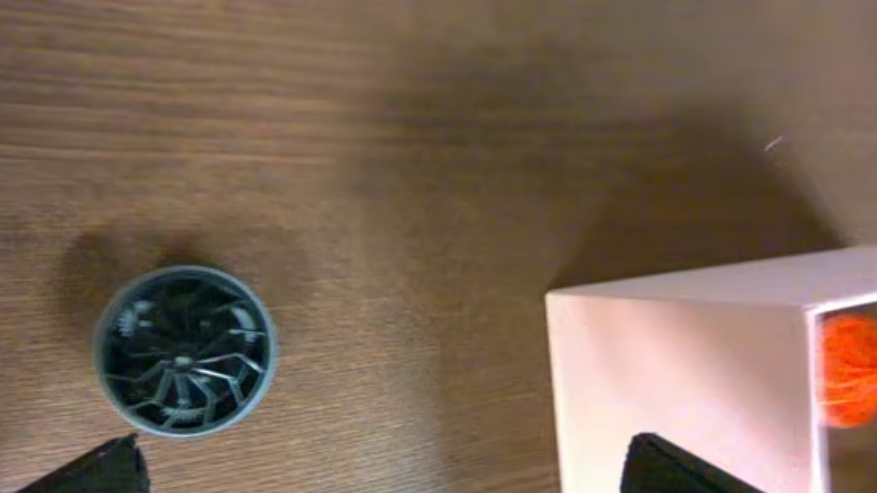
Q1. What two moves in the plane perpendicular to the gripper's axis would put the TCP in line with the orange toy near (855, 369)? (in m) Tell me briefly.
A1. It's 0.206 m right and 0.060 m down.

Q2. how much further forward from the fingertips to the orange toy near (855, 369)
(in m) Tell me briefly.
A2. About 0.113 m.

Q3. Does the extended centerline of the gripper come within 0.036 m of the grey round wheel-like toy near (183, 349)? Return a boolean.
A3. false

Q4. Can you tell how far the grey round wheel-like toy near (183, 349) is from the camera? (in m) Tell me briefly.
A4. 0.160 m.

